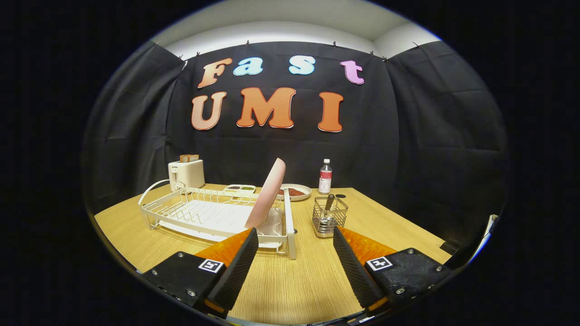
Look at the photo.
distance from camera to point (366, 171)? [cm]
~86.9 centimetres

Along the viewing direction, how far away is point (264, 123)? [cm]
~82.4 centimetres

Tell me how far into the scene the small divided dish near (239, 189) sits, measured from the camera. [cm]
~70.5 centimetres

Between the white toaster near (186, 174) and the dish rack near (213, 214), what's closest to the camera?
the dish rack

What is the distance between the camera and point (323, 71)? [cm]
~79.1 centimetres

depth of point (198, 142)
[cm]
~82.5 centimetres

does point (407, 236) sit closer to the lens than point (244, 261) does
no

